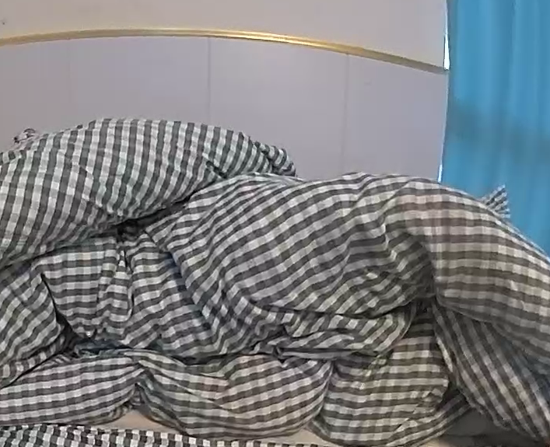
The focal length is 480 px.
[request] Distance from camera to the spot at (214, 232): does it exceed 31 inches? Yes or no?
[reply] No
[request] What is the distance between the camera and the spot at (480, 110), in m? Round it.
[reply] I'd say 1.52 meters.
